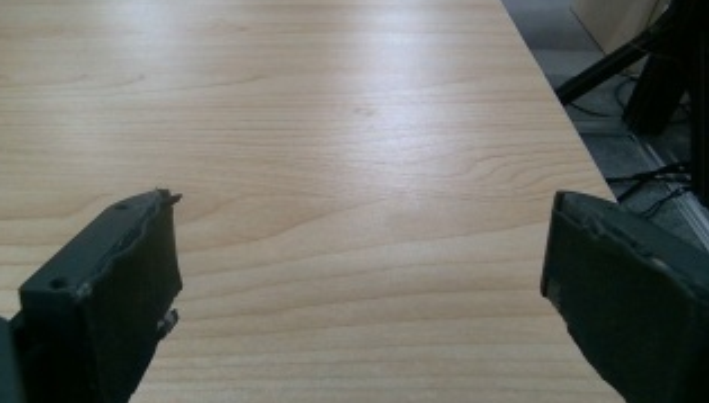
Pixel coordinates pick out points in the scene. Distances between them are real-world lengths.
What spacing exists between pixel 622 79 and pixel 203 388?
69.40 inches

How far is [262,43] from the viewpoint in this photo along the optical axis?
0.288 metres

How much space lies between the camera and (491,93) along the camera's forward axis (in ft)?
0.817

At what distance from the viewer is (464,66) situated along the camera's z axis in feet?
0.886

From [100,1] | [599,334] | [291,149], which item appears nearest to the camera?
[599,334]

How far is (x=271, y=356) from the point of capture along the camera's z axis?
13.9 centimetres

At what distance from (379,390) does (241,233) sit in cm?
7.4

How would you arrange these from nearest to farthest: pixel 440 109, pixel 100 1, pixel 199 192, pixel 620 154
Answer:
1. pixel 199 192
2. pixel 440 109
3. pixel 100 1
4. pixel 620 154

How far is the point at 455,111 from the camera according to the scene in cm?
23.7

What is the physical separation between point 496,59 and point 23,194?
0.242m

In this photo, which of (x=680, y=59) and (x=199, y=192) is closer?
(x=199, y=192)

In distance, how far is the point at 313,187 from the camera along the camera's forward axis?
0.194 metres

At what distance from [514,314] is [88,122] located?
0.202 metres

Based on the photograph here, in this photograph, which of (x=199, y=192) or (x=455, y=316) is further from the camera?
(x=199, y=192)

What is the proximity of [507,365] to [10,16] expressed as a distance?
376 mm

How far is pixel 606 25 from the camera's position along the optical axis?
173.0cm

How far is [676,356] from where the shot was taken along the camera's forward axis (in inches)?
2.63

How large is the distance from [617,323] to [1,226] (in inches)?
7.77

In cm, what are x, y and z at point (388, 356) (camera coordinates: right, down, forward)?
(0.9, 4.4, 14.1)

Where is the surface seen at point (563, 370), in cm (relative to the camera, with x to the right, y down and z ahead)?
(5.8, 4.7, 14.1)

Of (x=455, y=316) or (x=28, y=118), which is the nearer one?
(x=455, y=316)

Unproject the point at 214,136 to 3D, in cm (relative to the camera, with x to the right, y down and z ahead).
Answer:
(-6.4, -3.0, 21.8)

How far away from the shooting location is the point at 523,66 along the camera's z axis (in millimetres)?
271
